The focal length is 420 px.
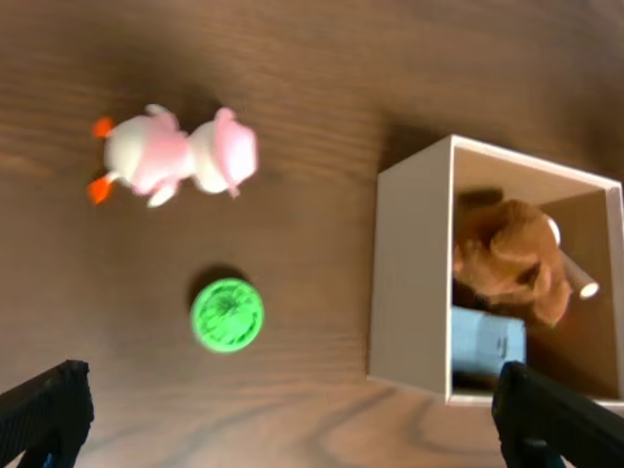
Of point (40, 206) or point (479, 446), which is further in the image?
point (479, 446)

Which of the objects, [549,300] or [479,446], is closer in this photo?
[549,300]

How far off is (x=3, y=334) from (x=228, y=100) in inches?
9.57

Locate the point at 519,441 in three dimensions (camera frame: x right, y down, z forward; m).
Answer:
(0.040, 0.040, 0.083)

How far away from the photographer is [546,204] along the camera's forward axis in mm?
432

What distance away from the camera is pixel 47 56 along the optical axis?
30.5 cm

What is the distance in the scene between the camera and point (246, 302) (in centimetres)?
31.1

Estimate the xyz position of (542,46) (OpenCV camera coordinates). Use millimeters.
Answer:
(289, -236, 545)

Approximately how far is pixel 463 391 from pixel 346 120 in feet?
0.830

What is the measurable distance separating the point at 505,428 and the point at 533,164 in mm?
319

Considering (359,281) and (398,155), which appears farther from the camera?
(398,155)

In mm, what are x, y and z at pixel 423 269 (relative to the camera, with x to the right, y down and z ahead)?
(81, 26, 317)

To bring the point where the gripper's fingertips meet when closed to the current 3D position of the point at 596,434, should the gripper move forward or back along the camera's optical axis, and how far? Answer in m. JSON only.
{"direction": "back", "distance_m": 0.029}

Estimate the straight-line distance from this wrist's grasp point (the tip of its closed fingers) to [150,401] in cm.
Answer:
24.4

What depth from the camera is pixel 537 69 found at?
533 millimetres

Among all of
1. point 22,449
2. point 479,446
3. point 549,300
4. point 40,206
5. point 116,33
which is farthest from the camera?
point 479,446

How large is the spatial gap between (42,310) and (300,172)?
228 mm

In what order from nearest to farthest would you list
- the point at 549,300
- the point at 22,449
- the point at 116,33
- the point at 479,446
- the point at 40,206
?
the point at 22,449
the point at 40,206
the point at 116,33
the point at 549,300
the point at 479,446

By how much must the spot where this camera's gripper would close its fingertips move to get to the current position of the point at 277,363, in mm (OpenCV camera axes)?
(-21, 70, 242)

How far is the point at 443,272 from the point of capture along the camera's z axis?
293 mm

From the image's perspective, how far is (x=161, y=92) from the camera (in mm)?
336

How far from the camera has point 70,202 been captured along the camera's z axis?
0.296m

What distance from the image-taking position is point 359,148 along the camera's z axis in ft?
1.329

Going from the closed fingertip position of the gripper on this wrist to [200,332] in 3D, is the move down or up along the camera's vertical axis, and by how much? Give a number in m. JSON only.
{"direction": "down", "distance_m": 0.036}

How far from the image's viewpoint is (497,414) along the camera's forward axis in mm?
93

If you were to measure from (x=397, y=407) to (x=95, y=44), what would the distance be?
0.392m

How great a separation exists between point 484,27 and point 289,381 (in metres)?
0.455
